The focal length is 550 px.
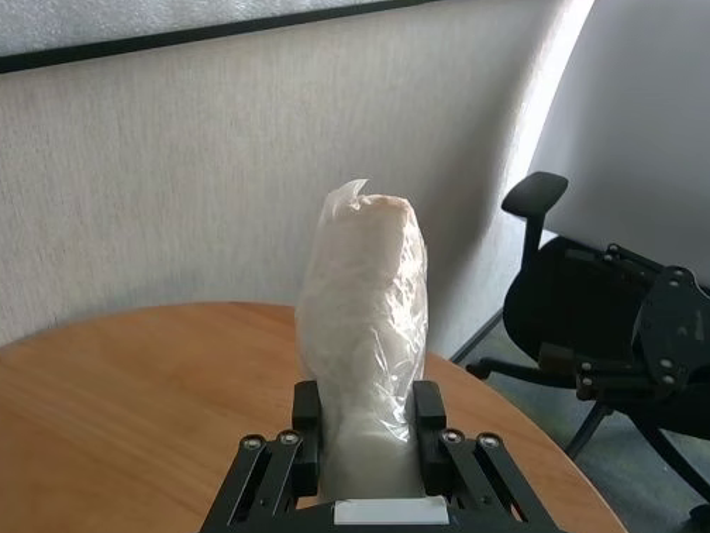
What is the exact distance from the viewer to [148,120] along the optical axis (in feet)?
1.647

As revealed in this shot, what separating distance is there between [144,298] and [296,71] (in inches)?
12.09

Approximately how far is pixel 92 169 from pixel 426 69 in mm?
550

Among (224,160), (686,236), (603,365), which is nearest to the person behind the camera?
(603,365)

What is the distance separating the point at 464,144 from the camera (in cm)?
107.1

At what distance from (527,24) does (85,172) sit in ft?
3.008

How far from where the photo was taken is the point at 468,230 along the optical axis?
1280 millimetres

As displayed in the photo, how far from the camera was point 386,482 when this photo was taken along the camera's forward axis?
14.8 cm

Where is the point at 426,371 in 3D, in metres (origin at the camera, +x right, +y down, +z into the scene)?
(0.062, 0.092, 0.494)

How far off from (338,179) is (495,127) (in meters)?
0.519

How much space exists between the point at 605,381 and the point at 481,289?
1.221 metres

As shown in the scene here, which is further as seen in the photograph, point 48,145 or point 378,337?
point 48,145

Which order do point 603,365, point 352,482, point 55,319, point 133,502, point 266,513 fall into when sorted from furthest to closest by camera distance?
point 55,319
point 133,502
point 603,365
point 352,482
point 266,513

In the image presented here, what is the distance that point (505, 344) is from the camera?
1.669 meters

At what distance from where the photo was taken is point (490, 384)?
156.2 centimetres

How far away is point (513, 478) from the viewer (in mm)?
131

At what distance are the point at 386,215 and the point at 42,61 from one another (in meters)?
0.335

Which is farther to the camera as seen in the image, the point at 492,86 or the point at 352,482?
the point at 492,86

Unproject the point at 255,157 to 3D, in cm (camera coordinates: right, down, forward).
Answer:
(-11.6, -12.7, 63.5)

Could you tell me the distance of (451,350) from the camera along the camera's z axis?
5.025 ft

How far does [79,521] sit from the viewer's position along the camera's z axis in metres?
0.359

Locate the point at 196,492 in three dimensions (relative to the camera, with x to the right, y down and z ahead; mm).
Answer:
(-110, 156, 383)

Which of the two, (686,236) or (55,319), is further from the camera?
(686,236)
